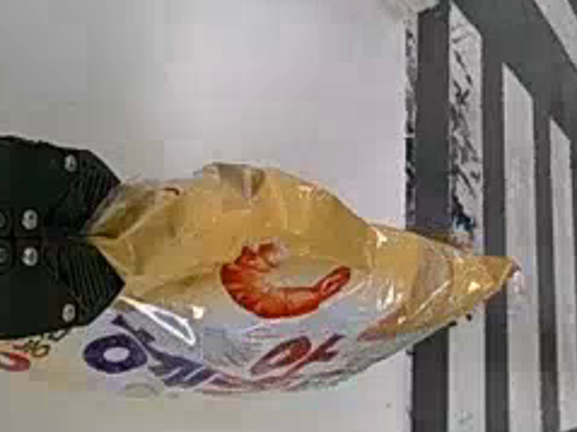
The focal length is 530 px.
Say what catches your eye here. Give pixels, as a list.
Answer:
- yellow bag (298, 273)

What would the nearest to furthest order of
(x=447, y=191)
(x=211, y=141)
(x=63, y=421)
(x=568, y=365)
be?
(x=63, y=421) → (x=211, y=141) → (x=447, y=191) → (x=568, y=365)

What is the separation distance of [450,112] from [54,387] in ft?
8.16

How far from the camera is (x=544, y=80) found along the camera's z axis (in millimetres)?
3812

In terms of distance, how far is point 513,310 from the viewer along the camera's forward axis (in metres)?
2.90

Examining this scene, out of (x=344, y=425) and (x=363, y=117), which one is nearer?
(x=344, y=425)

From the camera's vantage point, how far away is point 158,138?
353 millimetres

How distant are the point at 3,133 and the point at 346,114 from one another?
32.5 centimetres

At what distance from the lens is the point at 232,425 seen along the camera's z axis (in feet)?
1.23

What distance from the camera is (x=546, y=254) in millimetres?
3465

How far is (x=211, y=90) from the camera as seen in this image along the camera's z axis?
1.292 feet

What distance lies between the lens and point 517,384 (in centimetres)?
285.8

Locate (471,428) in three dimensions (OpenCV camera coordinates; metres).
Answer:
(0.849, 0.986, 2.371)

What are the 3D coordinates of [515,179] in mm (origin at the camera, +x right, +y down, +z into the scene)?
(1365, -216, 3132)

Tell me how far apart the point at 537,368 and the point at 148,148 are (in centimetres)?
334.1

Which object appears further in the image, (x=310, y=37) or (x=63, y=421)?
(x=310, y=37)

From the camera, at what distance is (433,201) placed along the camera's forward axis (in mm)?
2302

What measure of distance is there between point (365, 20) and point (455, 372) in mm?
2065
